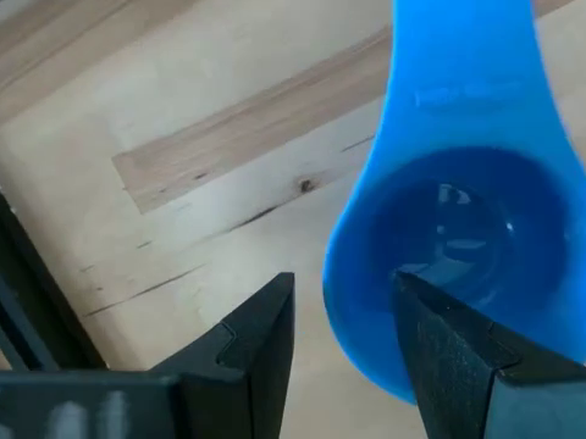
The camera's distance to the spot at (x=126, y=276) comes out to 0.17m.
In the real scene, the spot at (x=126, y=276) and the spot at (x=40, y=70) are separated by 0.08m, point to point.
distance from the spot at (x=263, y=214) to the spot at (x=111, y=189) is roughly 0.06m
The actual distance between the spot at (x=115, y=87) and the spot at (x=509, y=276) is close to 0.15m.
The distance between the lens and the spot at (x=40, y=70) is 0.15m.
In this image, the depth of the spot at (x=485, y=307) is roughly 0.13m.
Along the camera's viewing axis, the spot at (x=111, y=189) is 0.16m out.
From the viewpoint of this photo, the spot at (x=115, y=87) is 0.15m away.
